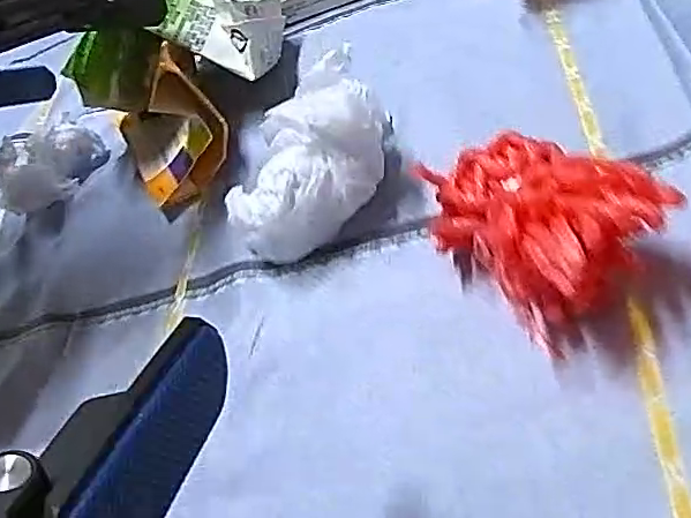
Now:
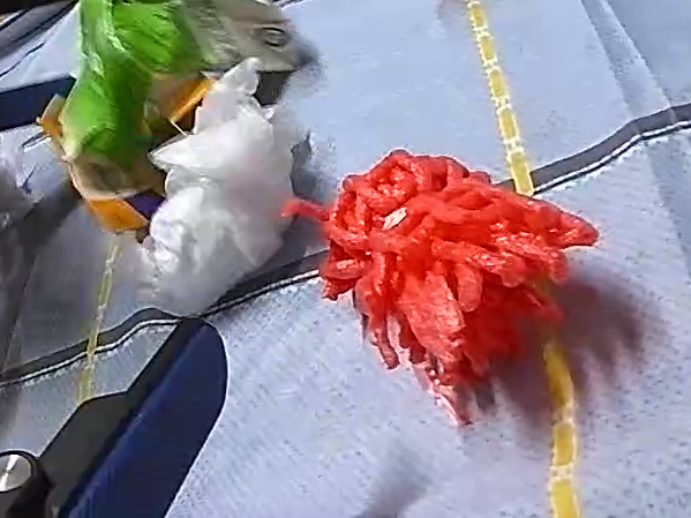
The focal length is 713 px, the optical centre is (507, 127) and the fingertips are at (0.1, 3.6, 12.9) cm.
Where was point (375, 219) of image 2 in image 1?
[493, 183]
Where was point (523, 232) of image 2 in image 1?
[630, 195]
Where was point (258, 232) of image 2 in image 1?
[358, 183]
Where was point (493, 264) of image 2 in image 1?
[611, 214]
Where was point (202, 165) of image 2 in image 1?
[310, 120]
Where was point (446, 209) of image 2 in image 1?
[567, 172]
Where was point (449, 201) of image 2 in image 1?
[567, 167]
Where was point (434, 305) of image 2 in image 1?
[559, 245]
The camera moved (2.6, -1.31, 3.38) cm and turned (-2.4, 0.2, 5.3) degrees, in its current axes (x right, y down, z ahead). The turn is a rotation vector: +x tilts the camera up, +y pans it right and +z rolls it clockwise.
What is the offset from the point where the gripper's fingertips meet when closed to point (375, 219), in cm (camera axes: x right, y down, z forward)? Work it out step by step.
Same point in image 1: (493, 183)
Lens distortion: small
Without the rotation = (493, 183) rotated by (2.4, -0.2, -5.3) degrees = (494, 154)
Disparity in x = 494 - 375 = 119 px
Pixels from centre = 494 - 507 = -13 px
Depth = (focal length · move right - pixels from centre · move ahead) / disparity = (713 · 2.6 - (-13) · 3.38) / 119 = (1853.8 - (-43.94)) / 119 = 1897.74 / 119 = 15.9 cm
Right of the camera = (x - centre x) · depth / focal length = (375 - 507) · 15.9 / 713 = -2.9 cm
Down from the camera = (y - centre y) · depth / focal length = (219 - 127) · 15.9 / 713 = 2.1 cm
Offset = (right, down, depth) - fingertips = (-2.9, 2.1, 15.9) - (0.1, 3.6, 12.9) = (-3.0, -1.5, 3.0) cm
Would closing now pinch that exact spot? no
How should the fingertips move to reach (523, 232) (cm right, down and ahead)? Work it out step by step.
Same point in image 1: (630, 195)
Lens distortion: small
Without the rotation = (630, 195) rotated by (2.4, -0.2, -5.3) degrees = (631, 153)
Disparity in x = 631 - 523 = 108 px
Pixels from centre = 631 - 507 = 124 px
Depth = (focal length · move right - pixels from centre · move ahead) / disparity = (713 · 2.6 - 124 · 3.38) / 108 = (1853.8 - 419.12) / 108 = 1434.68 / 108 = 13.3 cm
Right of the camera = (x - centre x) · depth / focal length = (523 - 507) · 13.3 / 713 = 0.3 cm
Down from the camera = (y - centre y) · depth / focal length = (232 - 127) · 13.3 / 713 = 2.0 cm
Offset = (right, down, depth) - fingertips = (0.3, 2.0, 13.3) - (0.1, 3.6, 12.9) = (0.2, -1.6, 0.4) cm
Would closing now pinch that exact spot? maybe
